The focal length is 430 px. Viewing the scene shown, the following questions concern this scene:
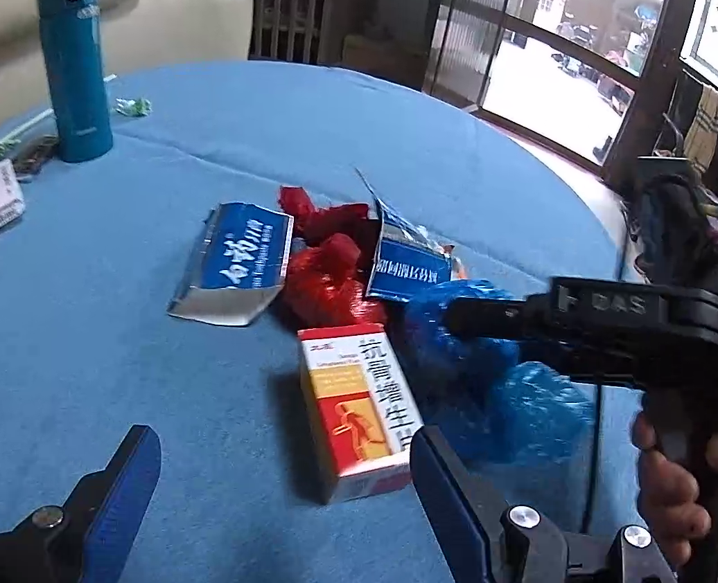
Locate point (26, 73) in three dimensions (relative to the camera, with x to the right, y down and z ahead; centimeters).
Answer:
(-48.0, -35.3, 43.8)

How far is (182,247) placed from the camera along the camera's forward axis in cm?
31.3

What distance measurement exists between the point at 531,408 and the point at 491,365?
31mm

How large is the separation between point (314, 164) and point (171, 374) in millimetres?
285

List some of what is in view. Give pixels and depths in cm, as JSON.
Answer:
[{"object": "blue tablecloth", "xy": [144, 372], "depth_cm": 22.9}, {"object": "red bag", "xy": [331, 262], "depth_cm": 25.3}, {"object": "teal flask", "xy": [75, 61], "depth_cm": 30.6}, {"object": "small pink packet", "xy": [0, 192], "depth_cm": 29.6}]

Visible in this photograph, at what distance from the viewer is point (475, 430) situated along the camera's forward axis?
21.5 centimetres

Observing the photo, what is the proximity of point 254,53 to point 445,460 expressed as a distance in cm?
239.3

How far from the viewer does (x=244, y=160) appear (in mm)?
423

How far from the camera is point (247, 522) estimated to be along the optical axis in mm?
185

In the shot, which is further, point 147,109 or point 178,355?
point 147,109

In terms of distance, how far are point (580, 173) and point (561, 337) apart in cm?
265.3

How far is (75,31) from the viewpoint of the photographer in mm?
284

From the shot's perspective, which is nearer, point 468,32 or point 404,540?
point 404,540

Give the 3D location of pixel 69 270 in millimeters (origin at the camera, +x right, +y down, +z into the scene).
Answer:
(-219, -20, 271)

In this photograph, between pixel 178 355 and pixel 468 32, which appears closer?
pixel 178 355

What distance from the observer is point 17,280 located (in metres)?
0.25

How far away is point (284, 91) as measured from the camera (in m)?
0.60

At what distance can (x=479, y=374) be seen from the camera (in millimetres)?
216
